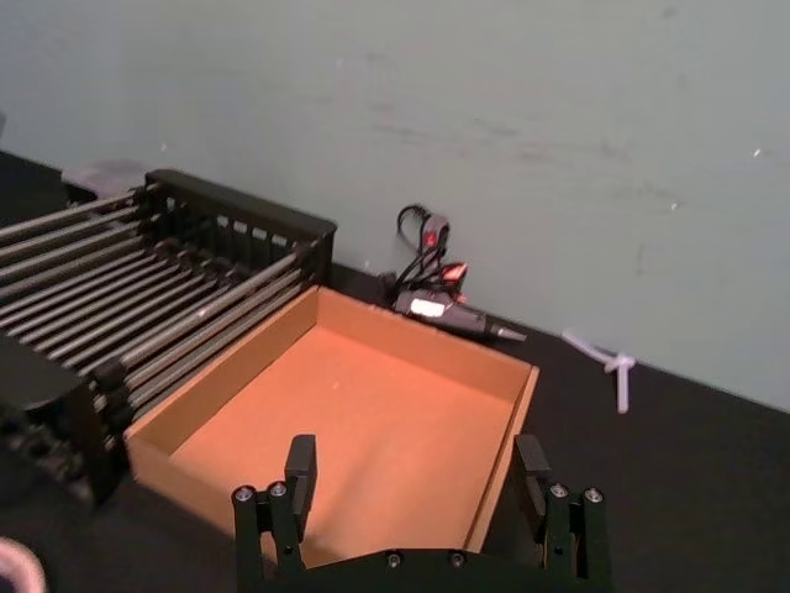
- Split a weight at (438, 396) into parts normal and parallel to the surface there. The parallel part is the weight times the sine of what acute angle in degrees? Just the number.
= 1
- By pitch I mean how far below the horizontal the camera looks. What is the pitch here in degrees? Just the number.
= 31
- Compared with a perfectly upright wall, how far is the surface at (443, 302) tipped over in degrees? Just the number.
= 45
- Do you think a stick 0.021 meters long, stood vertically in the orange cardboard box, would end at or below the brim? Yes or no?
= Yes.
